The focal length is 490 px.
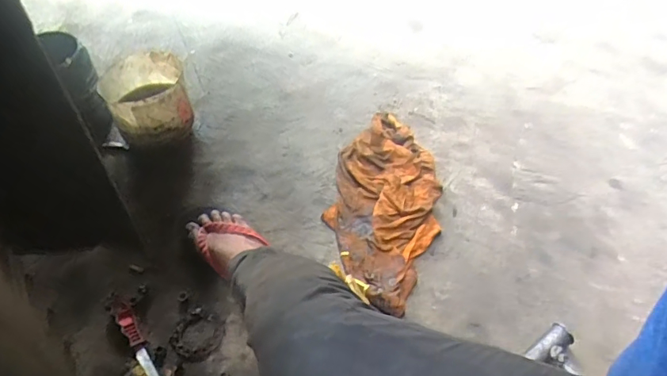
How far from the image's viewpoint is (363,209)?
904 millimetres

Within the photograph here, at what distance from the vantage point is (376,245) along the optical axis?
85.4 centimetres

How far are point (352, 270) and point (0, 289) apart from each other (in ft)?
1.804

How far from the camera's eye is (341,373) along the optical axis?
1.195ft

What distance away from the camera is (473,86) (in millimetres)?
1121

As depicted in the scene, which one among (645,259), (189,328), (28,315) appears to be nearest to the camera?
(28,315)

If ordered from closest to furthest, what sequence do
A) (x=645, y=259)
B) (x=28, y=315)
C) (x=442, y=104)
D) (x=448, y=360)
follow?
(x=448, y=360), (x=28, y=315), (x=645, y=259), (x=442, y=104)

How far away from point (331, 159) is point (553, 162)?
0.463 m

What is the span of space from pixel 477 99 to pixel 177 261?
0.719 meters

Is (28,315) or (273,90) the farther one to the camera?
(273,90)

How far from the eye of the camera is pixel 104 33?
4.113 ft

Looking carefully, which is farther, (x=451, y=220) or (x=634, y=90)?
(x=634, y=90)

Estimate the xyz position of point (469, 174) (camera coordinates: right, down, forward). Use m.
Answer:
(0.273, -0.026, 0.993)

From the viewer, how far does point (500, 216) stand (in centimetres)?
93.7

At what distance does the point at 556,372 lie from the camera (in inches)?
15.82

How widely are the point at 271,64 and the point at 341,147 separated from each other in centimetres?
29.4

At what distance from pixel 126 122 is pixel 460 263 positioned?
674 mm

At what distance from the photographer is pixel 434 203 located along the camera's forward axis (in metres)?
0.943

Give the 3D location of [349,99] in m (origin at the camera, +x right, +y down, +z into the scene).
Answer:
(0.036, -0.198, 1.104)

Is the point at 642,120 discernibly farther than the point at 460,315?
Yes

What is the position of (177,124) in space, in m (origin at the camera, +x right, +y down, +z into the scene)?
(-0.306, -0.126, 0.972)

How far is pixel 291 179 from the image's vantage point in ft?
3.234

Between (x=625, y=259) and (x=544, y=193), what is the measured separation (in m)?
0.183
